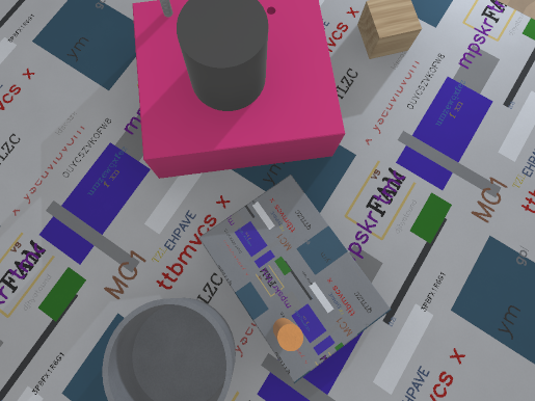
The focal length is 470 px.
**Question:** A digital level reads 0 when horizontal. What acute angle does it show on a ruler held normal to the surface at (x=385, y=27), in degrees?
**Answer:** 90

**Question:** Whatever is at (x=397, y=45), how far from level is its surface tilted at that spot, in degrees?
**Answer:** 90

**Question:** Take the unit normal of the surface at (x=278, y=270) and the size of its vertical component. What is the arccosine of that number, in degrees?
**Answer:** 0

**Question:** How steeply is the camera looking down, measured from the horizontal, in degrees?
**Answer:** 79

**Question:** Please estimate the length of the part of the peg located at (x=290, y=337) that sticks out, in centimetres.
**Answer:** 4.8

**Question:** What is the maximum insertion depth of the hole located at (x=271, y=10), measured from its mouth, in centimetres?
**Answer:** 0.6

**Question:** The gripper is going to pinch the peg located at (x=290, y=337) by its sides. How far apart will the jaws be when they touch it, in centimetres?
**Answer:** 1.1

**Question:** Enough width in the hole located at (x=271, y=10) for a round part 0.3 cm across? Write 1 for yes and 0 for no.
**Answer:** 1

